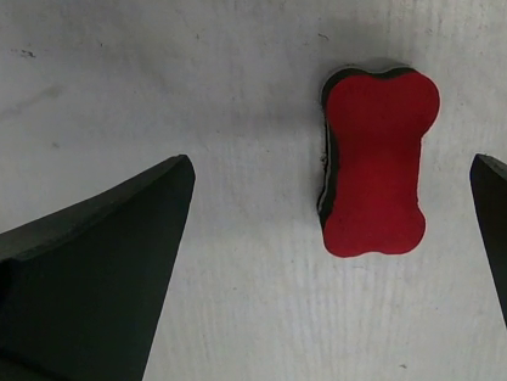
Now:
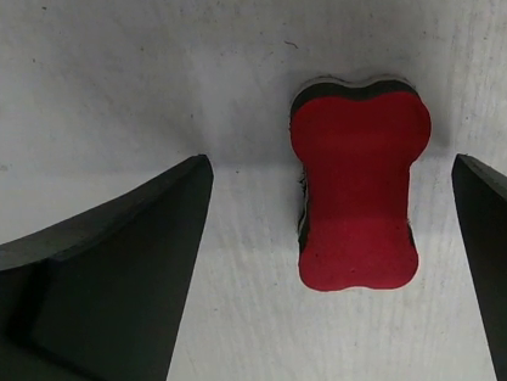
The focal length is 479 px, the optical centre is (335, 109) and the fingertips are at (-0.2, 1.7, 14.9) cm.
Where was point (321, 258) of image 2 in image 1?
[344, 224]
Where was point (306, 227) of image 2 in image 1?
[331, 196]
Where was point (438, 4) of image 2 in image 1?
[441, 7]
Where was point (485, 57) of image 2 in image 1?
[477, 52]
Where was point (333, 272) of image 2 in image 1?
[353, 237]
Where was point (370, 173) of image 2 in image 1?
[390, 144]
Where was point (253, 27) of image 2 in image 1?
[293, 21]
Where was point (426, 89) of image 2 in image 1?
[430, 78]
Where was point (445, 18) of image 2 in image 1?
[447, 19]
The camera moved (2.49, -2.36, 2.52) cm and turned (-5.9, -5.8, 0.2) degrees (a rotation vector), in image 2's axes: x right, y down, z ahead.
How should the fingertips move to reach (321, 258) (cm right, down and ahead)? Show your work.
Match in image 1: (344, 224)
Lens distortion: small
Without the rotation = (344, 224) rotated by (5.9, 5.8, -0.2) degrees = (392, 173)
Parallax in y = 173 − 258 = -85 px
Pixels from centre = 173 − 109 = 64 px
Depth = (focal length × move down − pixels from centre × move ahead) / parallax = (479 × (-2.36) − 64 × 2.52) / (-85) = (-1130.44 − 161.28) / (-85) = -1291.72 / (-85) = 15.2 cm
Right of the camera = (x − centre x) × depth / focal length = (321 − 335) × 15.2 / 479 = -0.4 cm
Down from the camera = (y − centre y) × depth / focal length = (258 − 109) × 15.2 / 479 = 4.7 cm
From the fingertips = (right, down, depth) − fingertips = (-0.4, 4.7, 15.2) − (-0.2, 1.7, 14.9) = (-0.2, 3.0, 0.3) cm
Would closing now pinch that exact spot? no
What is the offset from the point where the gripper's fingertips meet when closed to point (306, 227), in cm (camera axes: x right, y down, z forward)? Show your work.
Match in image 1: (331, 196)
Lens distortion: small
Without the rotation = (331, 196) rotated by (5.9, 5.8, -0.2) degrees = (380, 146)
Parallax in y = 146 − 227 = -81 px
Pixels from centre = 146 − 109 = 37 px
Depth = (focal length × move down − pixels from centre × move ahead) / parallax = (479 × (-2.36) − 37 × 2.52) / (-81) = (-1130.44 − 93.24) / (-81) = -1223.68 / (-81) = 15.1 cm
Right of the camera = (x − centre x) × depth / focal length = (306 − 335) × 15.1 / 479 = -0.9 cm
Down from the camera = (y − centre y) × depth / focal length = (227 − 109) × 15.1 / 479 = 3.7 cm
From the fingertips = (right, down, depth) − fingertips = (-0.9, 3.7, 15.1) − (-0.2, 1.7, 14.9) = (-0.7, 2.0, 0.2) cm
Would closing now pinch that exact spot? maybe
